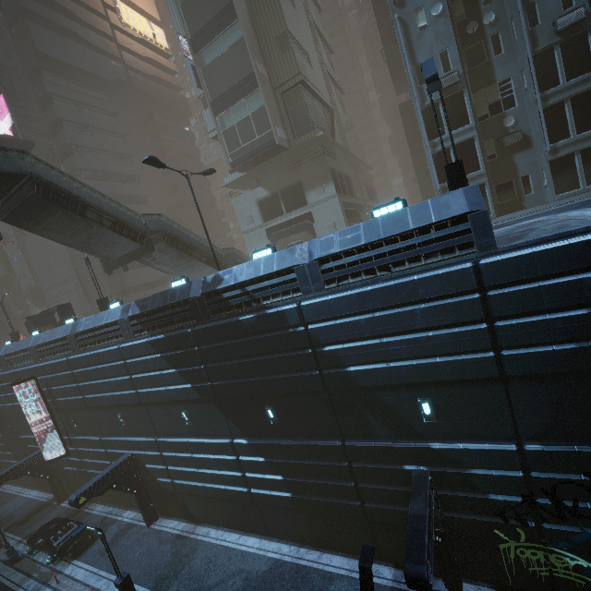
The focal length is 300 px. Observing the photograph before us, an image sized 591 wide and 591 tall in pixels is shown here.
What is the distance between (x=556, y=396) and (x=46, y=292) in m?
52.1

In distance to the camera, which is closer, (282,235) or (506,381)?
(506,381)

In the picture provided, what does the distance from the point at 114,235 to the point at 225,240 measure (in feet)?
129

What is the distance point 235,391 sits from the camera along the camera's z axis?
1385cm

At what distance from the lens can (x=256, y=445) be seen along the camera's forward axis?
14.1 m

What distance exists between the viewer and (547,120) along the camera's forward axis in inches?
691

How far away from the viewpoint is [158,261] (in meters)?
23.0

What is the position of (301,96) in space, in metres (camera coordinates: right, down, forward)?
(0.58, -19.39, 28.80)

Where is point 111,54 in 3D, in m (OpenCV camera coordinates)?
(-26.71, -34.88, 42.84)

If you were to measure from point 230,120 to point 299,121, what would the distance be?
683 centimetres

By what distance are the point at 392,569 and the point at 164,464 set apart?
43.7 feet

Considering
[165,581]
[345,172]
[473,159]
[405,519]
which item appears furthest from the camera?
[345,172]

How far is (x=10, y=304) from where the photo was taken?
48844 mm

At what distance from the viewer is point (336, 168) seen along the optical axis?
3098cm

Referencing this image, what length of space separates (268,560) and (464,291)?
1565cm

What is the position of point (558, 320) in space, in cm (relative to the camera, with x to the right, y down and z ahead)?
(714, 69, 803)

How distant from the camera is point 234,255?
2602 cm

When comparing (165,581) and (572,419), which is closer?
(572,419)

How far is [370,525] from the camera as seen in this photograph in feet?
42.0

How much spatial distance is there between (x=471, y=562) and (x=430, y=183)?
1364 inches

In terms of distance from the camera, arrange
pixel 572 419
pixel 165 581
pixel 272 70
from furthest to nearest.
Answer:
1. pixel 272 70
2. pixel 165 581
3. pixel 572 419

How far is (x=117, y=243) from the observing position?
18.7 m

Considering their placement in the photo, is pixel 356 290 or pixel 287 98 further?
pixel 287 98
